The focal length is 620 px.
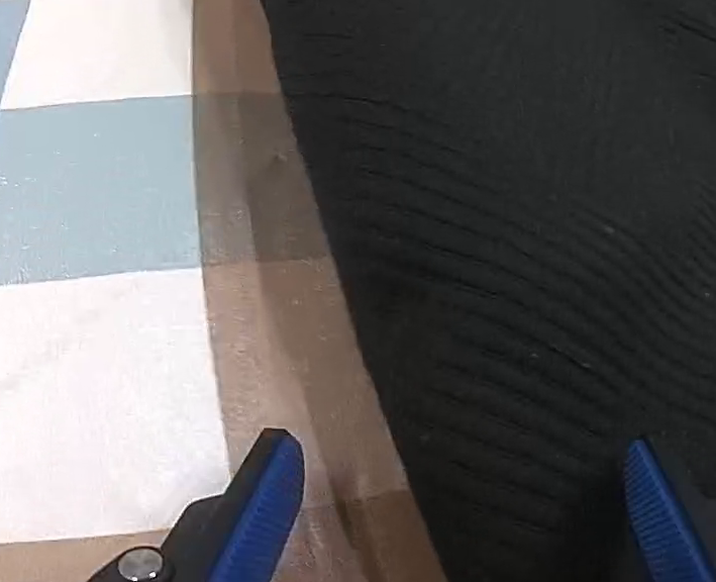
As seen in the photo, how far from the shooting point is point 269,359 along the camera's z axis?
0.593 feet

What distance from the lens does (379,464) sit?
6.78 inches

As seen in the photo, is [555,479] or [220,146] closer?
[555,479]

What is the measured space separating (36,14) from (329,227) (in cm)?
17.5

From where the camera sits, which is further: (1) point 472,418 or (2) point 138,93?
(2) point 138,93

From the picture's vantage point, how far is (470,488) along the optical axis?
13.6 centimetres

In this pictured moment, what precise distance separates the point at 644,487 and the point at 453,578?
5.7 cm

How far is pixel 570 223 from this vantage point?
16.1 centimetres

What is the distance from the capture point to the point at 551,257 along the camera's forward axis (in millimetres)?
154

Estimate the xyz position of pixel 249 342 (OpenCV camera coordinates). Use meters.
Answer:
(-0.032, 0.015, 0.183)

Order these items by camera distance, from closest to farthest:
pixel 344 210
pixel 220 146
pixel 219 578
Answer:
pixel 219 578
pixel 344 210
pixel 220 146

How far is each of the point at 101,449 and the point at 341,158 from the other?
104mm

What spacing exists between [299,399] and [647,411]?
0.312ft

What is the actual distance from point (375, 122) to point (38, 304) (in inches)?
4.45

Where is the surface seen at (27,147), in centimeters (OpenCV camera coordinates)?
(-11.9, -4.9, 19.7)

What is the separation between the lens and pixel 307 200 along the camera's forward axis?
211 mm

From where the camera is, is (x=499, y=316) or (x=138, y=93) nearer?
(x=499, y=316)

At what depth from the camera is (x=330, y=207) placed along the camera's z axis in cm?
17.6

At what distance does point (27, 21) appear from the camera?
226 mm

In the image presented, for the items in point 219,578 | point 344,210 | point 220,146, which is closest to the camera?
point 219,578

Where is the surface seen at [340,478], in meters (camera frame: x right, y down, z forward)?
(-0.006, 0.051, 0.168)

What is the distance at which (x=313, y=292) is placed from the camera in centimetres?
19.5

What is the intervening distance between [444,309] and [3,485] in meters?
0.128
